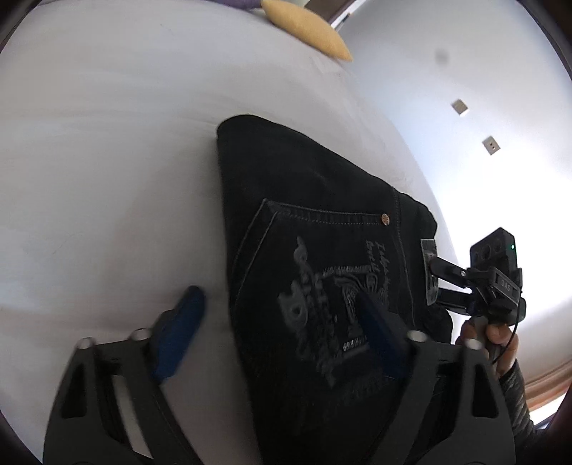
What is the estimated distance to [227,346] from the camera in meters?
0.12

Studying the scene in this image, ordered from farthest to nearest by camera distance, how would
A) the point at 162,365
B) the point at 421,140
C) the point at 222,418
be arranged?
the point at 421,140, the point at 222,418, the point at 162,365

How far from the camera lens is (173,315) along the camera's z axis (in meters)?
0.08

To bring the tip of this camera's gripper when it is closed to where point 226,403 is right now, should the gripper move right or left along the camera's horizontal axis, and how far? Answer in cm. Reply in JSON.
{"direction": "left", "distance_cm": 3.2}

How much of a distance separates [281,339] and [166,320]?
0.06 metres

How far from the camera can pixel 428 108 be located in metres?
1.22

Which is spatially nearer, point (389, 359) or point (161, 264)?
point (389, 359)

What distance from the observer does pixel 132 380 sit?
0.152 ft

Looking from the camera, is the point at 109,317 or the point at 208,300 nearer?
the point at 109,317

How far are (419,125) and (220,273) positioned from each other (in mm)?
1797

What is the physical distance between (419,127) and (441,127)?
7.27 inches

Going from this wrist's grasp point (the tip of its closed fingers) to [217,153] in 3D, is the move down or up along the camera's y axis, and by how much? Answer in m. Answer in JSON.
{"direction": "up", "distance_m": 0.099}

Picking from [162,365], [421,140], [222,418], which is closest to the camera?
[162,365]

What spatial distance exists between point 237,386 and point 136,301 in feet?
0.25

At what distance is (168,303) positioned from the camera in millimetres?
107

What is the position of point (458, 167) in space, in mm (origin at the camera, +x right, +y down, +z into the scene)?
(1257, -459, 1145)

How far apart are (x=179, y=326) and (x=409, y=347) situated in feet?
0.31

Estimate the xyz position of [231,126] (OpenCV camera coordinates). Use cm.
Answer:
(-3.9, -8.2, 15.5)

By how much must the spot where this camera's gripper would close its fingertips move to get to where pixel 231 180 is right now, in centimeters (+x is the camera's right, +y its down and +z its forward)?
(-3.1, -6.8, 0.5)

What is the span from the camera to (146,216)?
11.6 centimetres

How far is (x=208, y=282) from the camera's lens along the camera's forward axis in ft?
0.41

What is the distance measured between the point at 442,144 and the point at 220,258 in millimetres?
1728

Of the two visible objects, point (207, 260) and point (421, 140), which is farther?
point (421, 140)

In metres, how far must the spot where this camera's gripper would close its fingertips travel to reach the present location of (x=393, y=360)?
0.08

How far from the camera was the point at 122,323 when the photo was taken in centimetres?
8.7

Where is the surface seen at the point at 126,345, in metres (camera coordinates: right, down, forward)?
(-0.059, 0.043, 0.061)

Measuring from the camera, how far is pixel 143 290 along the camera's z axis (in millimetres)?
100
